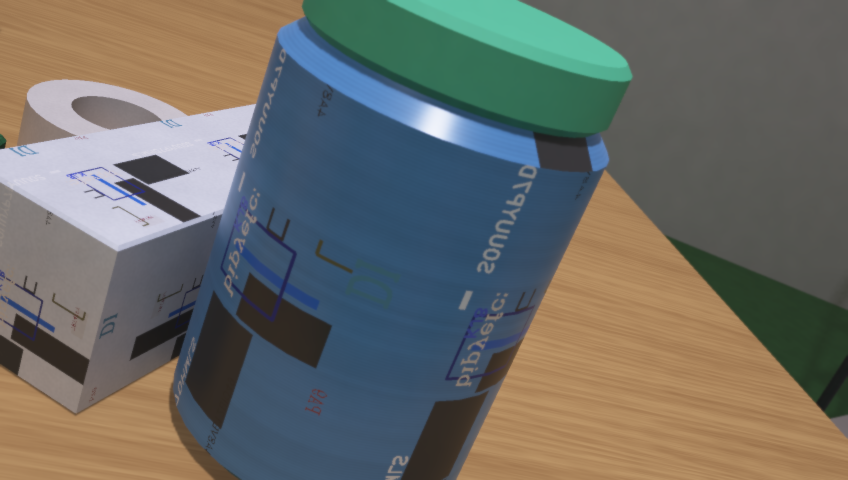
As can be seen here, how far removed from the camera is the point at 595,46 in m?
0.190

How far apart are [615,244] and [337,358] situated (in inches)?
11.71

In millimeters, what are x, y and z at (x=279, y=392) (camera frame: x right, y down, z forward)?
(-30, 31, 182)

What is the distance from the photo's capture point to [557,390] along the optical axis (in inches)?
11.45

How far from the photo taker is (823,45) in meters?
3.318

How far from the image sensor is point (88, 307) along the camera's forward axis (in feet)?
0.621

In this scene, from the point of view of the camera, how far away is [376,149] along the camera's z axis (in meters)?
0.161

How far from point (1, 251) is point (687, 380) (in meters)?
0.243

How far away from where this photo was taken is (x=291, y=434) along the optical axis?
0.184 m

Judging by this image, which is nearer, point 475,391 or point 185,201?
point 475,391

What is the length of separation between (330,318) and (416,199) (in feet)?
0.100

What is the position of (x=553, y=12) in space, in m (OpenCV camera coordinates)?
(0.501, -0.880, 3.424)

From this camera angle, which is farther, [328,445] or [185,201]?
[185,201]

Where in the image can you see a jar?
[391, 234]

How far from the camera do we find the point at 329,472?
0.187 m

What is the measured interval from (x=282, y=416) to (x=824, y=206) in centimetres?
371.6

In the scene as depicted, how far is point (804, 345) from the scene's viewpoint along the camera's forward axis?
307.0 cm

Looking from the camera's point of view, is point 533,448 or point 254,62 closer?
point 533,448
